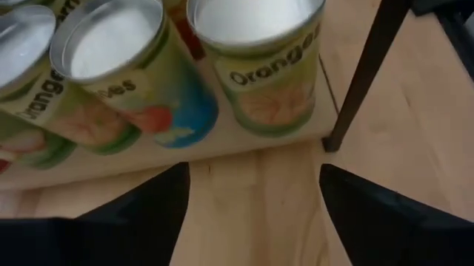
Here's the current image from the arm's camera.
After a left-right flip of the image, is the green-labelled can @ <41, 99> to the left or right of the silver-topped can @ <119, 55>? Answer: Right.
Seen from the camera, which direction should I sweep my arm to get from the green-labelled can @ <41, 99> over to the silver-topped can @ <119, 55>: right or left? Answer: Right.
